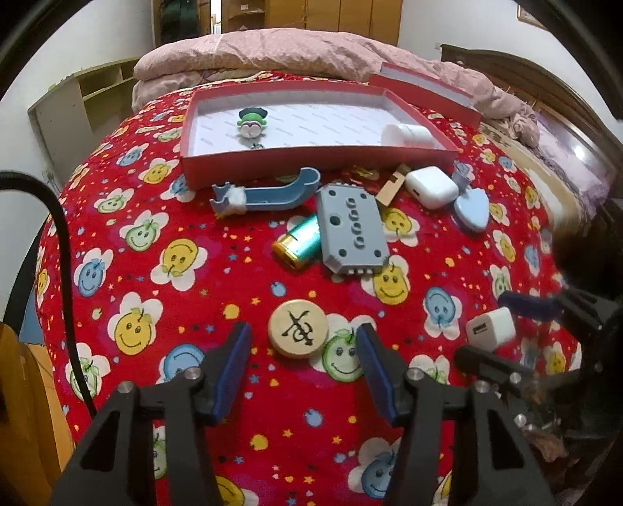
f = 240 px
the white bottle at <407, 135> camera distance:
18.4 centimetres
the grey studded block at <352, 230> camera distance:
14.5 centimetres
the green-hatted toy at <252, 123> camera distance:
19.3 centimetres
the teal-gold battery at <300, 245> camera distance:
14.3 centimetres
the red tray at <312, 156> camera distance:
16.8 centimetres
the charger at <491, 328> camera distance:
11.0 centimetres
